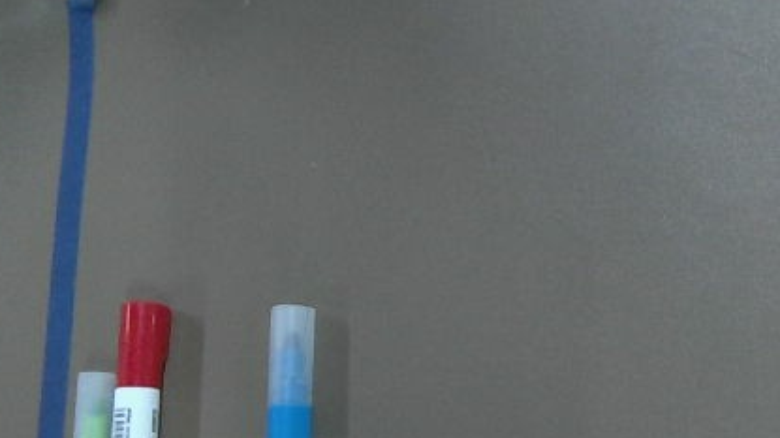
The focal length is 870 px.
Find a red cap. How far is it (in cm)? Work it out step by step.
Position in the image: (143, 344)
Edges: (141, 385), (146, 301)
Apparent size = sqrt((146 - 141)^2 + (385 - 301)^2) = 84 px
True size: about 3.0 cm
Depth = focal length * true size / apparent size = 870 * 3.0 / 84 = 31.1 cm
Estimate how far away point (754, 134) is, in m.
0.313
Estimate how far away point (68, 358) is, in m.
0.323
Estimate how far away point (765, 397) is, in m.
0.296
